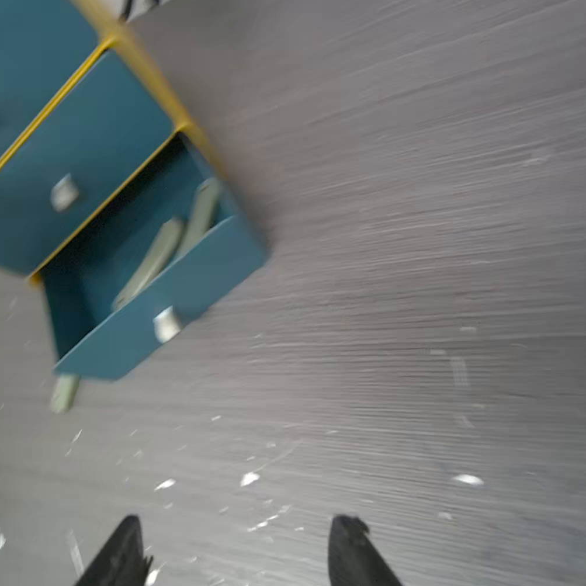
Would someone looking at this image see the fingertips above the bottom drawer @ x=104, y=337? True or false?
false
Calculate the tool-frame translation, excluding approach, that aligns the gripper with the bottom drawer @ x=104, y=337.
left: 0.114 m, down: 0.068 m
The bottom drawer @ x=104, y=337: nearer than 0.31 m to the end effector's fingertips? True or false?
true
